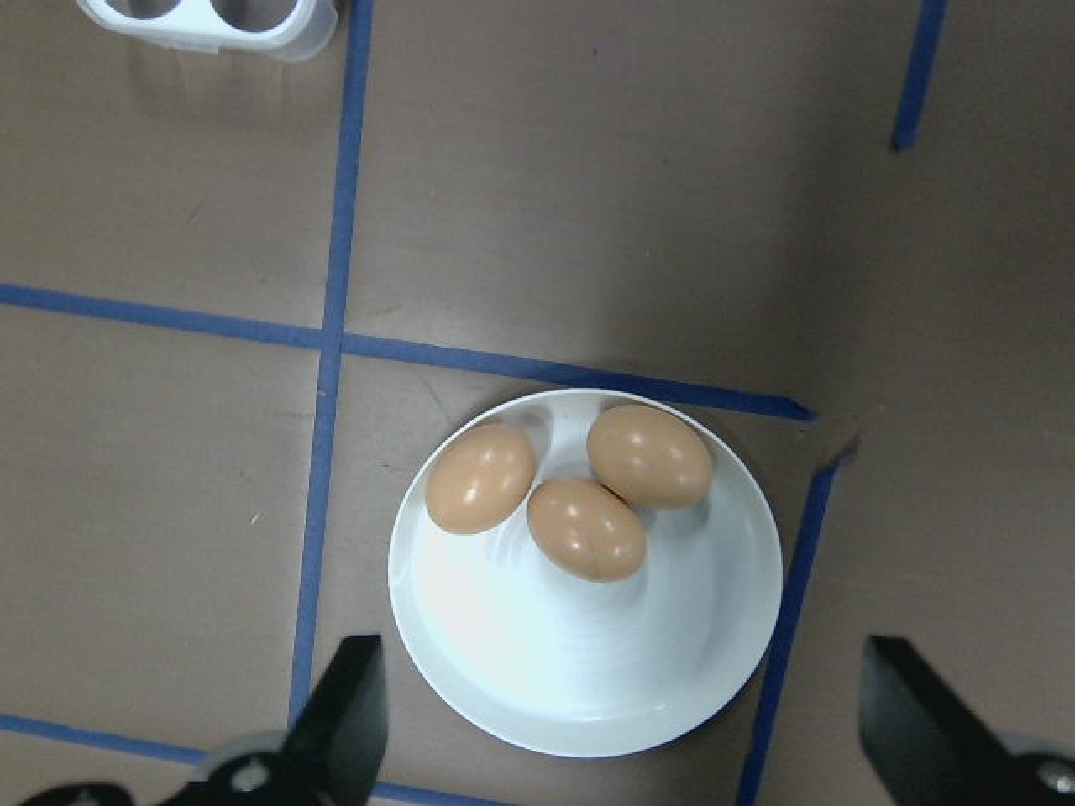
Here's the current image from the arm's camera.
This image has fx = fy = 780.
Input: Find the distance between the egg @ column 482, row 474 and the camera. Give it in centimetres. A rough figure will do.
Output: 33 cm
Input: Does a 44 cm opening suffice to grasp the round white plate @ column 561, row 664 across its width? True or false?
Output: True
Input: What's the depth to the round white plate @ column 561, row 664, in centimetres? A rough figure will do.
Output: 38 cm
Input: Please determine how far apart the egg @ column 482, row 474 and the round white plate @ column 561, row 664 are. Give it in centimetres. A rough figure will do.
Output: 12 cm
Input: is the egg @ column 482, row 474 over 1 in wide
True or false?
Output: True
